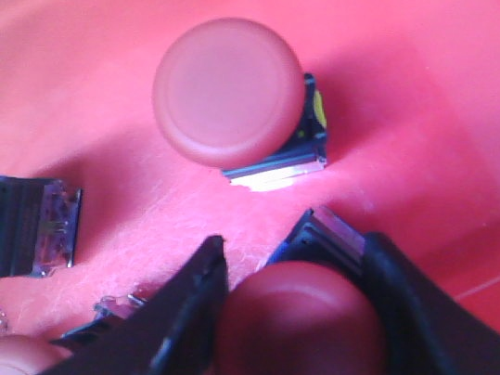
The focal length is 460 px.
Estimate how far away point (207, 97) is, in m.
0.113
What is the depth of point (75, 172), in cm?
19.6
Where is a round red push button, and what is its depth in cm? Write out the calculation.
Location: (301, 324)
Edge pixels: (220, 320), (378, 320)
Size in pixels = 378 - 220 = 158 px
Real size ≈ 3.2 cm
Distance from the camera = focal length × real size / size in pixels = 460 × 3.2 / 158 = 9.3 cm
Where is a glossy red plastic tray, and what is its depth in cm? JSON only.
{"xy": [445, 55], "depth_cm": 18.7}
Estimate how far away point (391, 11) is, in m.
0.193
